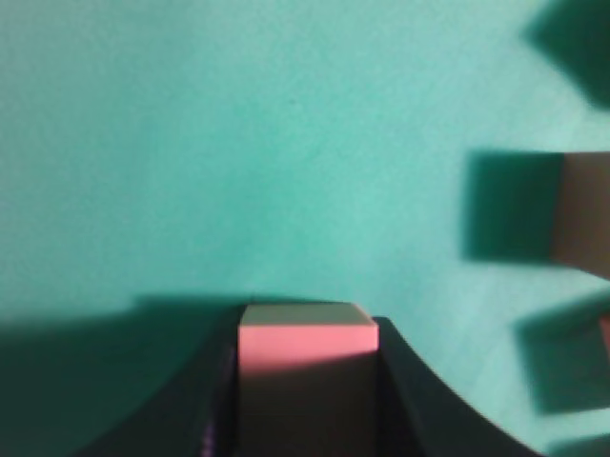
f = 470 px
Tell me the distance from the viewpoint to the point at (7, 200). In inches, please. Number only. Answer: 4.7
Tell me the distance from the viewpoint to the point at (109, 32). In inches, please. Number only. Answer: 4.6
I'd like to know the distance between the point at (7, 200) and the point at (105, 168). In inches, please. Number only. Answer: 1.0
